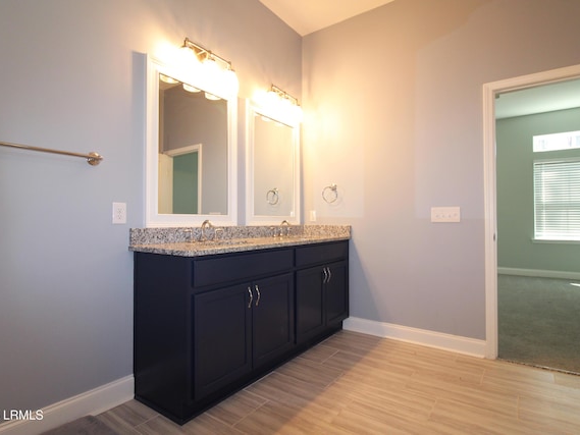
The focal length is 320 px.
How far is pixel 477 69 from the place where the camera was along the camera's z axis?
7.96 ft

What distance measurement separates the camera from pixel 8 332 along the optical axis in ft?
4.55

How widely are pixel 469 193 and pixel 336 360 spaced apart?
5.26 feet

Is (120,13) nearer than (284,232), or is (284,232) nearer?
(120,13)

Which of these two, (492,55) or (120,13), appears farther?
(492,55)

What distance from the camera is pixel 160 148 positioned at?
198 cm

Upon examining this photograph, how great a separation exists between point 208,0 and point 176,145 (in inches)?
44.4

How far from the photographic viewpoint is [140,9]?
1.88m

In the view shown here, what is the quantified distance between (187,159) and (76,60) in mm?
791

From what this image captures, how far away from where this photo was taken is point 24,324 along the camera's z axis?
56.4 inches

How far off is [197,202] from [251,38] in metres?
1.52

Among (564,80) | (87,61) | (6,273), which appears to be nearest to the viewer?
(6,273)

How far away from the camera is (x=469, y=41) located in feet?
8.03

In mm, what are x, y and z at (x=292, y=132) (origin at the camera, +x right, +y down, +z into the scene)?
(19, -848, 3193)

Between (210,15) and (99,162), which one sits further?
(210,15)

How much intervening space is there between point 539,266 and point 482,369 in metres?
4.68

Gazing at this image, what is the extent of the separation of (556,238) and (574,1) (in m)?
4.73

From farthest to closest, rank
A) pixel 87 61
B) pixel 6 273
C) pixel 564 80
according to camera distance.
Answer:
pixel 564 80
pixel 87 61
pixel 6 273

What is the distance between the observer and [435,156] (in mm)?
2580

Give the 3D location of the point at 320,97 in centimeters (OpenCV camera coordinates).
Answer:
(31, -121, 320)

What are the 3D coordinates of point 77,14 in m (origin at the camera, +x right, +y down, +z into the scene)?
(-1.08, -1.04, 1.62)

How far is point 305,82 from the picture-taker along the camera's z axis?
10.8ft

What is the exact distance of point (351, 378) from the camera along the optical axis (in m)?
2.05
